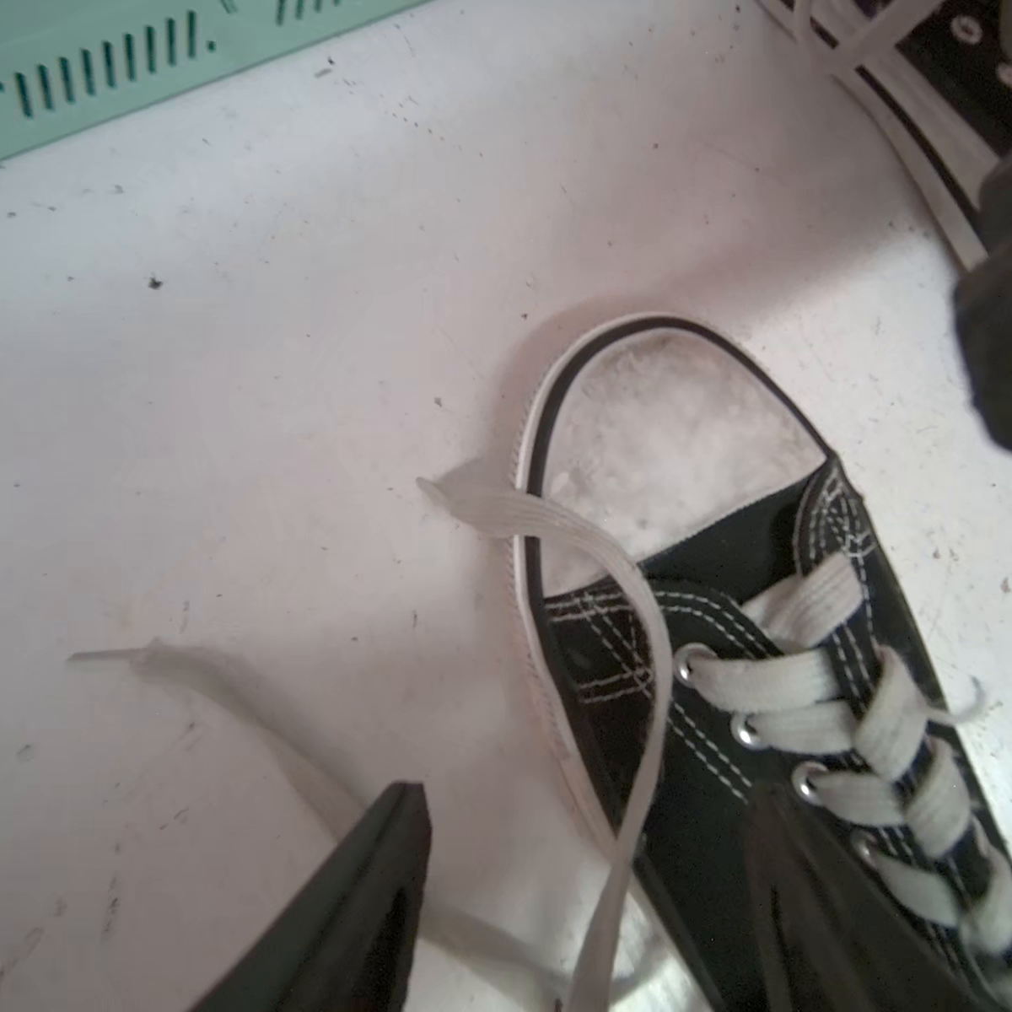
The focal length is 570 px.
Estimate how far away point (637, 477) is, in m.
0.121
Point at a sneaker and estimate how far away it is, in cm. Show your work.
Location: (707, 546)
Opposite edges: (574, 793), (916, 631)
Apparent size = √((916 - 574)² + (793 - 631)²) = 378 px
Actual size ≈ 8.1 cm
Depth = focal length × actual size / apparent size = 570 × 8.1 / 378 = 12.2 cm
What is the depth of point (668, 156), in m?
0.181
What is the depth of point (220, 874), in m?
0.140
